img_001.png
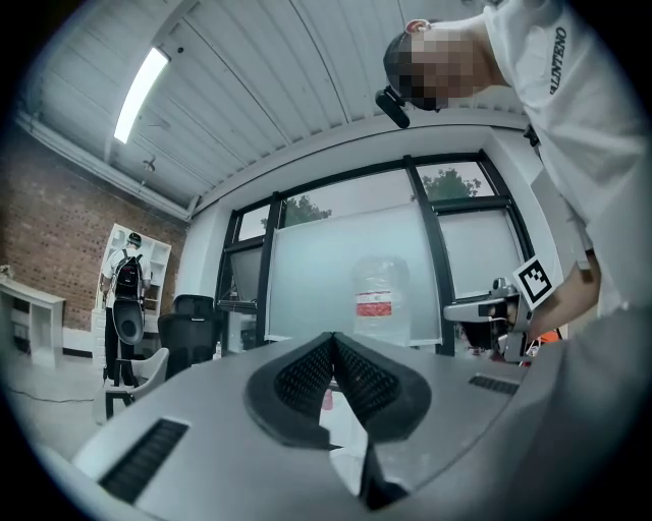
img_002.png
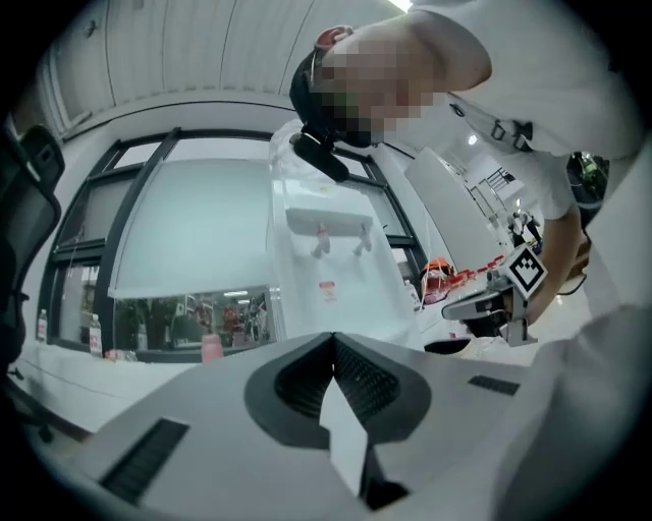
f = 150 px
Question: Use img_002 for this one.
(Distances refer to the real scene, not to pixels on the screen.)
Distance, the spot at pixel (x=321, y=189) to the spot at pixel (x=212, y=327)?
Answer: Approximately 2.9 feet

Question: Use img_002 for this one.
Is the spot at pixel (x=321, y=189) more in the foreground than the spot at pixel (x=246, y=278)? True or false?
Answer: True

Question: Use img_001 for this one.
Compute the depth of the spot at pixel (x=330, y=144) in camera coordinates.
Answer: Approximately 4.3 feet

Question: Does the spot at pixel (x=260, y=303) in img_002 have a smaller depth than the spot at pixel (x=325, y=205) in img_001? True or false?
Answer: True

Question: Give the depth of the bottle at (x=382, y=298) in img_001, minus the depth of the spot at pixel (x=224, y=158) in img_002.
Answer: -1.7 feet

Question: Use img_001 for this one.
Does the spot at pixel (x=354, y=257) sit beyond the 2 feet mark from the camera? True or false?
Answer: True

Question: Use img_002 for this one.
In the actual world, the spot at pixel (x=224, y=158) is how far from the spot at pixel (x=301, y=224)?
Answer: Approximately 5.0 feet

